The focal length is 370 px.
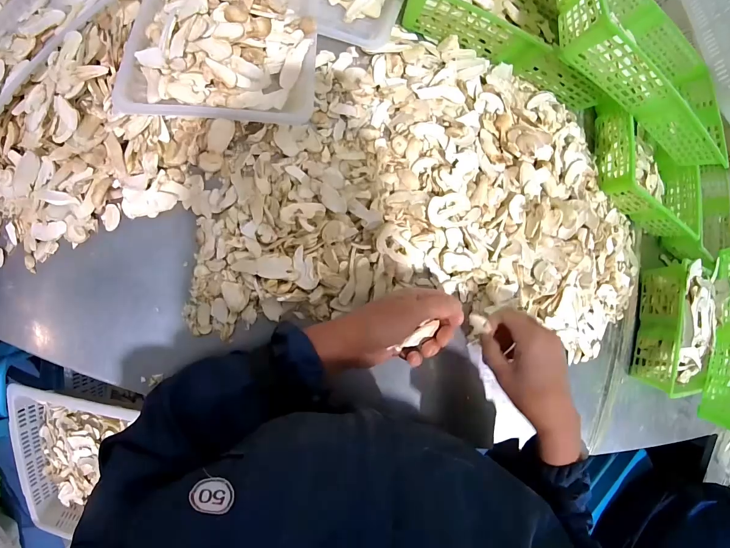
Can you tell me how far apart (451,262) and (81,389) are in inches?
39.90

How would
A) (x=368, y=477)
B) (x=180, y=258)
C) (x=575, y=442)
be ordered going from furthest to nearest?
(x=180, y=258) > (x=575, y=442) > (x=368, y=477)

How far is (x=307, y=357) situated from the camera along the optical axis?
12.36 inches

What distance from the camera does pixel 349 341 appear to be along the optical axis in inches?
12.81

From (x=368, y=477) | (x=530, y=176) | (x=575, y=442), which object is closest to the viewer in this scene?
(x=368, y=477)

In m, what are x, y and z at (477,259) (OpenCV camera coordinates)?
(0.133, -0.018, 0.426)

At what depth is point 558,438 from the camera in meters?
0.297

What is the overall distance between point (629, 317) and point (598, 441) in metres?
0.215

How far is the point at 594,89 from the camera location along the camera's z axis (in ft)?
1.371

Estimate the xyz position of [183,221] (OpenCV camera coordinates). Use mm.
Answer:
(-191, -57, 358)

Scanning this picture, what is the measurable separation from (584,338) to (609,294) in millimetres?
78

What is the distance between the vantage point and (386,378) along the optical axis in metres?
0.406

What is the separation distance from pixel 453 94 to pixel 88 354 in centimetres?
54.3

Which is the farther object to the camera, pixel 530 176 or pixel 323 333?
pixel 530 176

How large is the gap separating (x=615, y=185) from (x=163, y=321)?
611 mm

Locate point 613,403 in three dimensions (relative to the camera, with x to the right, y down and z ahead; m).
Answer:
(0.423, 0.211, 0.498)

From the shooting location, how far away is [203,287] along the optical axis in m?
0.362

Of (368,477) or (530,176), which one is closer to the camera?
(368,477)

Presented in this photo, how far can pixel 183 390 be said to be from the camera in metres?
0.289

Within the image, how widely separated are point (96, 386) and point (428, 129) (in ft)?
3.539

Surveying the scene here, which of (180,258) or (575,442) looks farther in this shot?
(180,258)

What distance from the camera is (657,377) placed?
44.7cm

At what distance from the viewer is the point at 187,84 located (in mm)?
292
